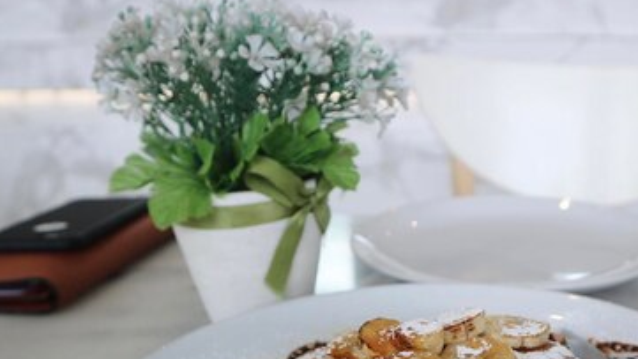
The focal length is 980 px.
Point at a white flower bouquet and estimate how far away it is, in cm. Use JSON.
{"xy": [243, 108], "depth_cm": 48.5}
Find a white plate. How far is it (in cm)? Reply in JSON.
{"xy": [511, 244], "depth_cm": 61.9}
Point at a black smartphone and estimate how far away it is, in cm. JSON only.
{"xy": [66, 227], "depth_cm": 59.6}
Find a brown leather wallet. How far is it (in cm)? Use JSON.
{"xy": [41, 273], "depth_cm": 55.1}
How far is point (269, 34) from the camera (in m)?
0.461
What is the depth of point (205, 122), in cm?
48.4
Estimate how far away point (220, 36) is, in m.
0.459
